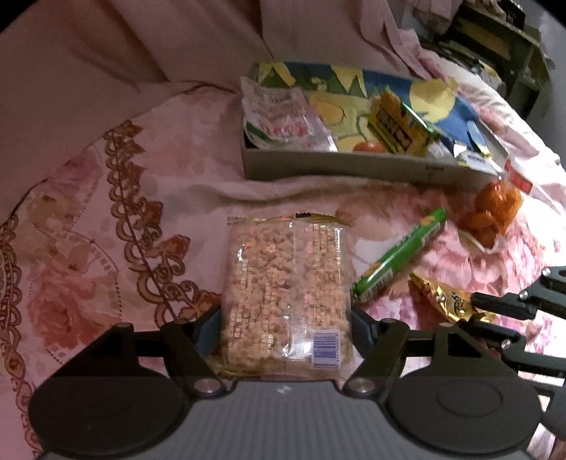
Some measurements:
Query: How far from the camera would you say the cardboard tray seen at (353,166) is? Tell me briefly.
Result: I'd estimate 22.4 cm.
Query: depth of the puffed-rice bar seen at (286,283)
Tell me briefly.
Result: That's 14.3 cm.
Query: What distance separates the green sausage stick seen at (399,258) from the camera? Tell me briefly.
Result: 19.3 cm.
Query: How far back from the lens is pixel (317,78)? Tell me briefly.
Result: Roughly 35.6 cm.
